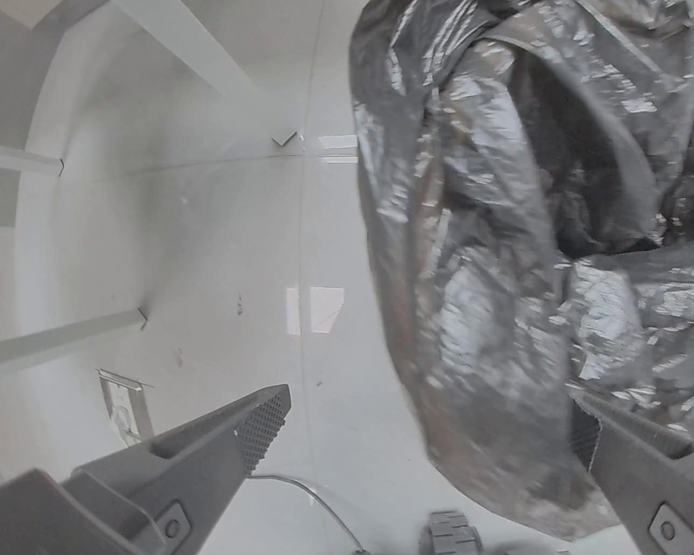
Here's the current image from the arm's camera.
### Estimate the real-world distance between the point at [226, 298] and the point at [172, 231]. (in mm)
Roughly 121 millimeters

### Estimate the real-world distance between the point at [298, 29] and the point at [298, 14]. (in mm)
Roughly 33 millimeters

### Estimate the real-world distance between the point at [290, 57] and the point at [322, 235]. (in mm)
Roughly 246 millimeters

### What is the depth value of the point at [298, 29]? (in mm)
Roughly 307 millimeters

